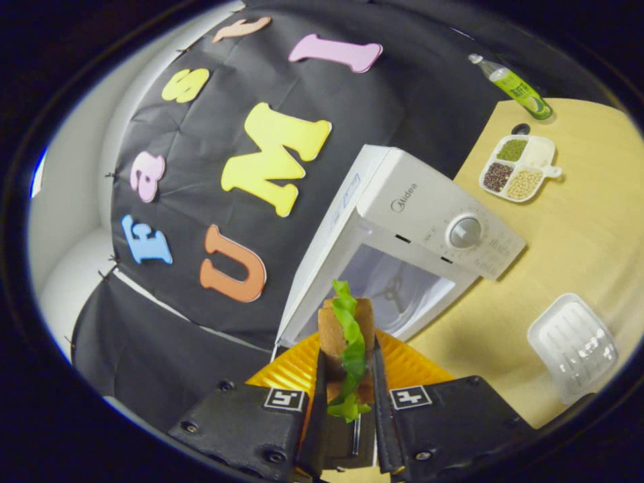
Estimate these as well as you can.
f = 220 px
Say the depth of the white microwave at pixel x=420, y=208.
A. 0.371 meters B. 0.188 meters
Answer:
B
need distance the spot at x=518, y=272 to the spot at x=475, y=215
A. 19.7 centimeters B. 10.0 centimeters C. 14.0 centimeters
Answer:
C
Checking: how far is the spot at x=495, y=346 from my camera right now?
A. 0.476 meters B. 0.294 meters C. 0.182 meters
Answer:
C
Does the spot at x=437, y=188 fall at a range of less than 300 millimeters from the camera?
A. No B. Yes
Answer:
B
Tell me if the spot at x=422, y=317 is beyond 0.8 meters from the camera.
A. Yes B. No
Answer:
B
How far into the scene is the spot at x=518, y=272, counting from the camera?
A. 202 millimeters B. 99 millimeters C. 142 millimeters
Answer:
A
